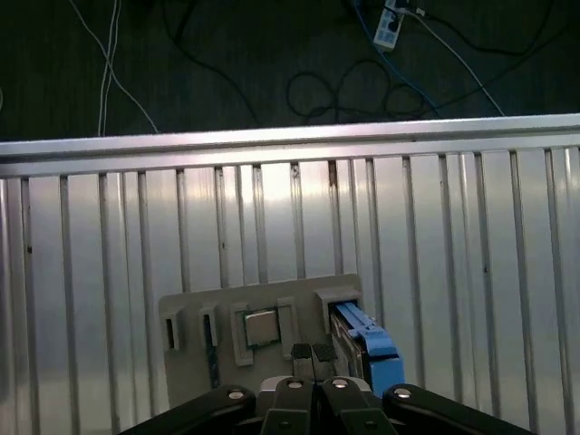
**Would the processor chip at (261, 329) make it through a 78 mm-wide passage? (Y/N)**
Y

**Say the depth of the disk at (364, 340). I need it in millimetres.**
222 mm from the camera.

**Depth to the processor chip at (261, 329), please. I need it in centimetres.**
The camera is 35.6 cm from the processor chip at (261, 329).

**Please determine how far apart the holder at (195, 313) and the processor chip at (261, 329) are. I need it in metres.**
Roughly 0.069 m in a straight line.

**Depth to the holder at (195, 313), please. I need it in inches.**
Roughly 14.2 in.

